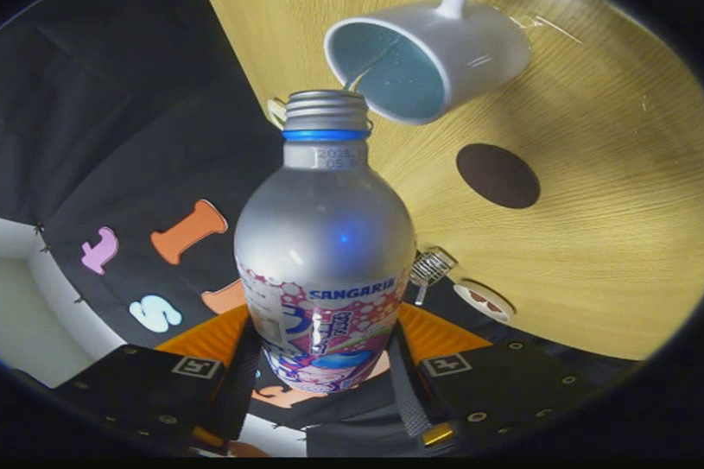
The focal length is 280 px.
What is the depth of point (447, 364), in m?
0.066
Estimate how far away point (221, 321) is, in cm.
10.8
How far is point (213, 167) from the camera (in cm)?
78.5
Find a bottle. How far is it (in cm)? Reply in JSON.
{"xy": [324, 235], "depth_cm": 7.2}
